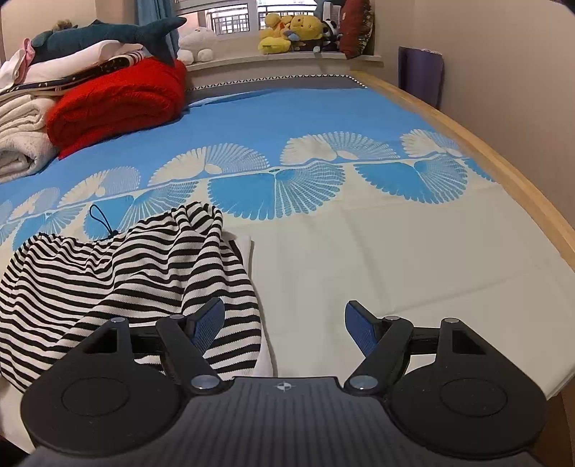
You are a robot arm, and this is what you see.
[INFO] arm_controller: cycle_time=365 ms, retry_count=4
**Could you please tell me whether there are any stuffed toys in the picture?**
Yes, there are.

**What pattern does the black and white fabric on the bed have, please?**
Wavy stripes

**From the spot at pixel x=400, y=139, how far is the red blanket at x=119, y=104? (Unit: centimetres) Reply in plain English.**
The 3D distance between the spot at pixel x=400, y=139 and the red blanket at x=119, y=104 comes to 90.2 centimeters.

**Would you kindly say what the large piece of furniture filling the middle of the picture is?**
A bed

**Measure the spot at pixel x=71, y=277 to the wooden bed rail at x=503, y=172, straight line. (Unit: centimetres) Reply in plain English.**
The spot at pixel x=71, y=277 and the wooden bed rail at x=503, y=172 are 83.2 centimeters apart.

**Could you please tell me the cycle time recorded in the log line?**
The recorded cycle time is 365 ms.

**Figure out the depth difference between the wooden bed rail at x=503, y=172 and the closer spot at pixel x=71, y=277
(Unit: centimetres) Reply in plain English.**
From the camera, the wooden bed rail at x=503, y=172 is more distant than the spot at pixel x=71, y=277 by 14.4 centimeters.

